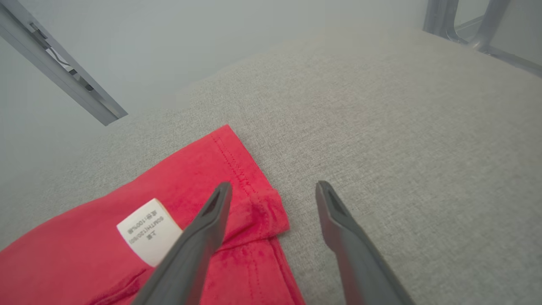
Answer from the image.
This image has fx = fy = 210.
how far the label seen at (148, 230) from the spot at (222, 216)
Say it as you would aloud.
fifty millimetres
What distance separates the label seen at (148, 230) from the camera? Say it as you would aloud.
one hundred seven millimetres
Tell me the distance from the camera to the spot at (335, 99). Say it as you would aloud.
one hundred eighty-six millimetres
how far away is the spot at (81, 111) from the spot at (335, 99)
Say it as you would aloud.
six hundred fifty millimetres
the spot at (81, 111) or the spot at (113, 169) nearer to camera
the spot at (113, 169)
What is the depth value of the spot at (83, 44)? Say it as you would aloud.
four hundred forty-one millimetres
